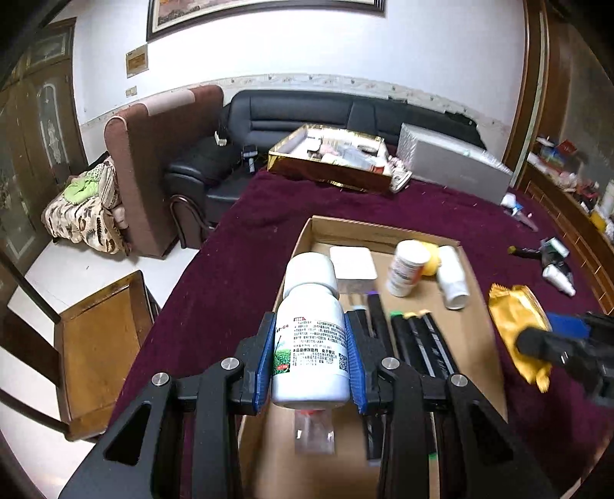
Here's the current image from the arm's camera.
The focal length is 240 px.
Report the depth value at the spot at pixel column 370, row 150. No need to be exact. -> approximately 21 in
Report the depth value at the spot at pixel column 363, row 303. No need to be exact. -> approximately 9 in
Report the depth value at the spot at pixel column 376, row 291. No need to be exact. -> approximately 9 in
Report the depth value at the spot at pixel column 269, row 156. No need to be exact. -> approximately 16 in
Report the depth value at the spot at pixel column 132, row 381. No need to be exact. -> approximately 6 in
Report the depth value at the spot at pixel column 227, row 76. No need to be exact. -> approximately 51 in
